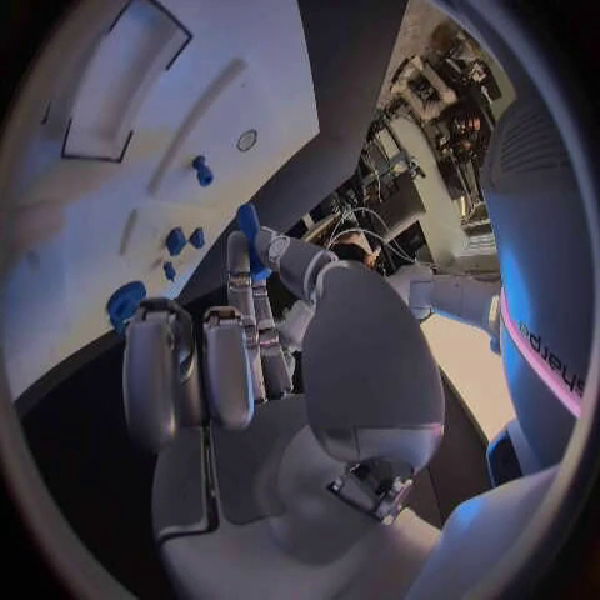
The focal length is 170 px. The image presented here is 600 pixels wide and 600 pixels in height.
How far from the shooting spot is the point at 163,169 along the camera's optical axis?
9.2cm

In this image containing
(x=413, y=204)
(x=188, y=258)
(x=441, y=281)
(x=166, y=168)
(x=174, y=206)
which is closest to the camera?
(x=166, y=168)

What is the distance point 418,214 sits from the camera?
1066 millimetres

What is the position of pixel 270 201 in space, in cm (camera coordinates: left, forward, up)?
(4.9, 31.0, 15.5)

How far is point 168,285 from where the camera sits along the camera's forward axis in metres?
0.247

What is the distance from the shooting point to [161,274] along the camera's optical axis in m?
0.207

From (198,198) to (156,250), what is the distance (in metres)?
0.075

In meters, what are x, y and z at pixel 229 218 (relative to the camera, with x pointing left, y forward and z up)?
(0.101, 0.236, 0.101)

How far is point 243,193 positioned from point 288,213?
0.832ft

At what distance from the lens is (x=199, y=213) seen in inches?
6.75

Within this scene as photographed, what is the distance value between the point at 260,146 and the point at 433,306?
471mm

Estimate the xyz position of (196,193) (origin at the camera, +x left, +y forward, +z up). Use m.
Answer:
(0.101, 0.143, 0.088)

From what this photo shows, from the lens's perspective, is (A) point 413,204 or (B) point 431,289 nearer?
(B) point 431,289

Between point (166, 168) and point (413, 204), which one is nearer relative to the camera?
point (166, 168)

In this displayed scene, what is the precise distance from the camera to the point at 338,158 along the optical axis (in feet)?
1.077

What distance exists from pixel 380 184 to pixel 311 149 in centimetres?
130.7

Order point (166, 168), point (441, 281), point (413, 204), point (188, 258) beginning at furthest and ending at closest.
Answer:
point (413, 204), point (441, 281), point (188, 258), point (166, 168)

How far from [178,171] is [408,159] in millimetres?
1521

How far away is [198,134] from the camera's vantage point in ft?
0.301

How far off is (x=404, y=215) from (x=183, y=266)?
1453 mm

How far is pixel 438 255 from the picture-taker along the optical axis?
2.058m

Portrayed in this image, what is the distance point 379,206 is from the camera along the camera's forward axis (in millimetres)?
1205

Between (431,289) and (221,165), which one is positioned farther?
(431,289)
